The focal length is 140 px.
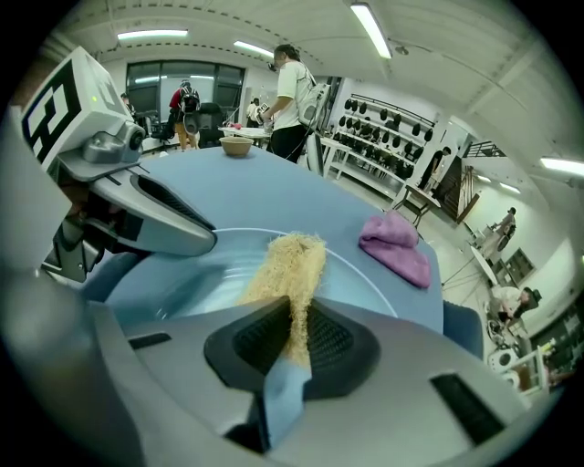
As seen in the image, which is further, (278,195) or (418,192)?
(418,192)

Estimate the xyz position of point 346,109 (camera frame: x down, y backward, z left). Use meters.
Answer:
(-2.694, -2.413, -1.127)

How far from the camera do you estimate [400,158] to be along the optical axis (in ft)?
7.133

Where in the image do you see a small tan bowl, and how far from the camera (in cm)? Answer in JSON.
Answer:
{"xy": [236, 143], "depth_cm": 37.0}

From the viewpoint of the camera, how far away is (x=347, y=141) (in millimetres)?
2752

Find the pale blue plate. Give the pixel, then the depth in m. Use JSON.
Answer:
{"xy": [206, 270], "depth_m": 0.117}

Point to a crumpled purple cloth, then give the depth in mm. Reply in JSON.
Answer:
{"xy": [397, 243], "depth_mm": 210}

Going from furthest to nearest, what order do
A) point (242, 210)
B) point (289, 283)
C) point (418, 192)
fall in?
point (418, 192) → point (242, 210) → point (289, 283)

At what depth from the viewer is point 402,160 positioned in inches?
85.53

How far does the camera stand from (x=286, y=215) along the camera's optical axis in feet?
0.747

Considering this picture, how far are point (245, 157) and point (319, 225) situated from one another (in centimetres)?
35.8

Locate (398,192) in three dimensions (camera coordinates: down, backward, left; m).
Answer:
(-0.792, -2.535, -2.215)

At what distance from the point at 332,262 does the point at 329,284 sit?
0.077 ft

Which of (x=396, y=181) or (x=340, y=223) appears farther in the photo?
(x=396, y=181)

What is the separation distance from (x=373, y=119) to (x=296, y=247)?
3.502 m

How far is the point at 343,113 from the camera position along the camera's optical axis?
2.510m

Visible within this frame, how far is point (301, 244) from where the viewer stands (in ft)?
0.424

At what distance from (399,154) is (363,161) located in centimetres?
110.7

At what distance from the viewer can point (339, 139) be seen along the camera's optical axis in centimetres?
283.3

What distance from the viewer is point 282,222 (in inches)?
8.40
